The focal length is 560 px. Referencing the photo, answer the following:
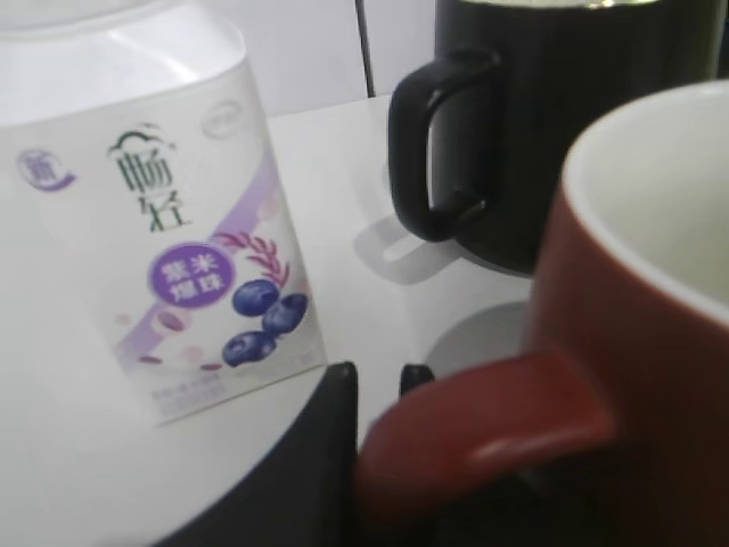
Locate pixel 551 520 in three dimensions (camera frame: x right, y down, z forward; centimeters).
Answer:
(2.2, 3.1, 6.6)

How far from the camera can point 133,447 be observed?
0.512ft

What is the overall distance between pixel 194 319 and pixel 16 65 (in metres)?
0.066

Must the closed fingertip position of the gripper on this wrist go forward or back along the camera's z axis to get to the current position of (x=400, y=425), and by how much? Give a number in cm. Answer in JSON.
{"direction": "back", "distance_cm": 5.1}

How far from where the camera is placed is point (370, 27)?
1.011 ft

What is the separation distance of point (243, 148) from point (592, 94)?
92 millimetres

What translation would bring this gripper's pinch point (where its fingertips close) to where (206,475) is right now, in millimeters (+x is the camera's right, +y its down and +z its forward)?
(-44, 22, 26)

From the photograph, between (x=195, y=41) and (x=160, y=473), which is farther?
(x=160, y=473)

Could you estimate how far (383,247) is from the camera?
211mm

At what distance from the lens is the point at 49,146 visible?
108 mm

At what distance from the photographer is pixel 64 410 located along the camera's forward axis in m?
0.169

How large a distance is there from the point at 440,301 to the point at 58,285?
0.483 feet

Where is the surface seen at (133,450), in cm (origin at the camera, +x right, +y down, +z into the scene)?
(-6.3, 5.4, 15.5)

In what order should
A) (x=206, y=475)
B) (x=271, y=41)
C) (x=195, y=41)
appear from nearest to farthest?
1. (x=195, y=41)
2. (x=206, y=475)
3. (x=271, y=41)

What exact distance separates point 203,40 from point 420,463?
93 mm

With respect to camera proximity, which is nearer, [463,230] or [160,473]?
[160,473]

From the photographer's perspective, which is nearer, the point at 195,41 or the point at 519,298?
the point at 195,41

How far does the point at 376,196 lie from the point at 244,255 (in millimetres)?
111

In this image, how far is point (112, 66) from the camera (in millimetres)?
107

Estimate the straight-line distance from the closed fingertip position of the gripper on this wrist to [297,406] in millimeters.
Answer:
46

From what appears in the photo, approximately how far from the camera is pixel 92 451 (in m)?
0.157

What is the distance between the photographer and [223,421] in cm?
15.9

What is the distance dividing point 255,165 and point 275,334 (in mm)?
50

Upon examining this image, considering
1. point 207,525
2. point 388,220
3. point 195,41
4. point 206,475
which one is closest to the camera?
point 207,525

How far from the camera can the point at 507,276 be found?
0.622ft

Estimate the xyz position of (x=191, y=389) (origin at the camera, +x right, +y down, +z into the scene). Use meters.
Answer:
(-0.047, 0.037, 0.154)

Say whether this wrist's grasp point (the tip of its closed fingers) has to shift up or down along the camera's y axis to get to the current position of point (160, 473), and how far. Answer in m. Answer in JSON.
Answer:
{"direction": "down", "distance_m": 0.022}
